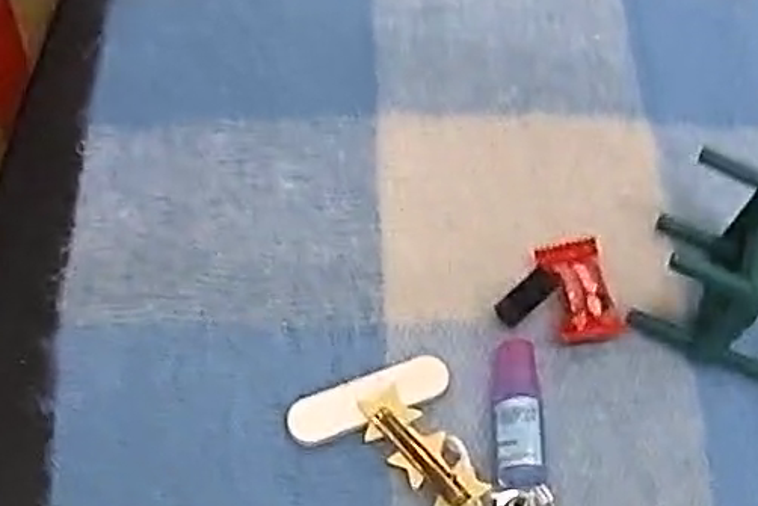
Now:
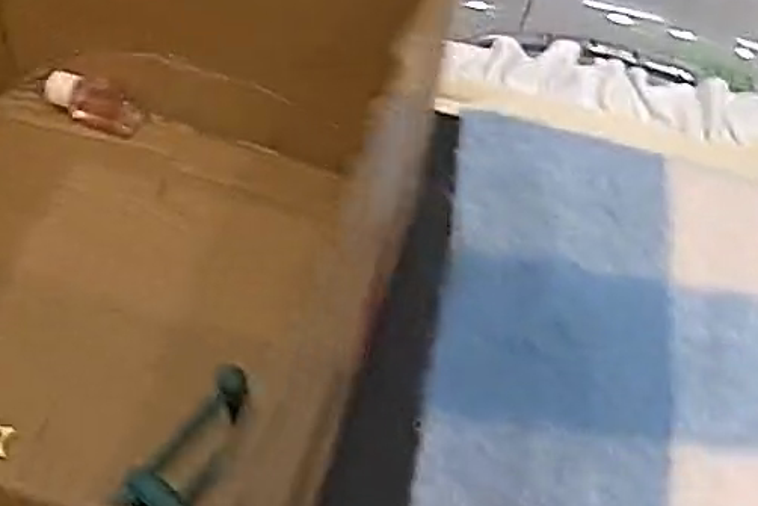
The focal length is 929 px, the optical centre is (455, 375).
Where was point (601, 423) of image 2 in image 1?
[290, 108]
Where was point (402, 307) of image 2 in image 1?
[65, 35]
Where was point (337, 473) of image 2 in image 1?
out of view
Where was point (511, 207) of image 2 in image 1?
out of view
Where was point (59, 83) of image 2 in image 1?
out of view
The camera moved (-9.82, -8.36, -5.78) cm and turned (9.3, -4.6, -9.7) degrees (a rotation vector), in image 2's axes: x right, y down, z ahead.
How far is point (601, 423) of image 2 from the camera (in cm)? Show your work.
In image 1: (290, 108)
Lens distortion: too large to triangulate
Depth ≈ 46.2 cm
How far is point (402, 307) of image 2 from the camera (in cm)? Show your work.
In image 1: (65, 35)
Lens distortion: too large to triangulate
Depth ≈ 47.6 cm
